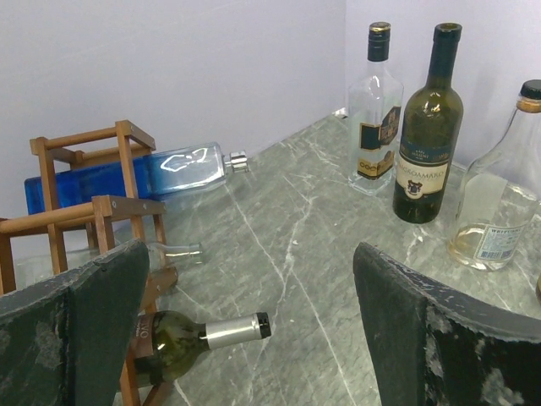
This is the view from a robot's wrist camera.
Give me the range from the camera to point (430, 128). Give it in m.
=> 0.482
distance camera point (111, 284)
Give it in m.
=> 0.109
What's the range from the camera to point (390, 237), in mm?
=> 579
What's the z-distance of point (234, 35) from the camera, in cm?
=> 65.1
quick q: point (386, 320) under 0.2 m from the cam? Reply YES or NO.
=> YES
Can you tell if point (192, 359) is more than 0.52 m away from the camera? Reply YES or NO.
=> NO
